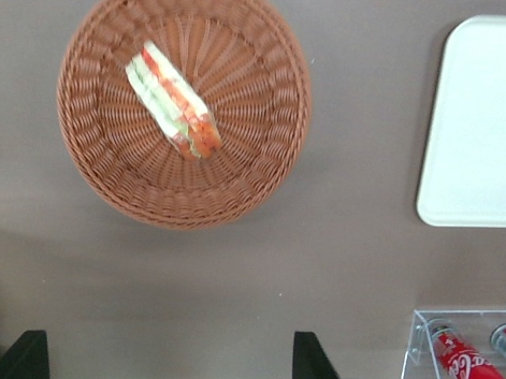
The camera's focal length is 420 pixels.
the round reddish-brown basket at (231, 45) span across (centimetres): 28.6
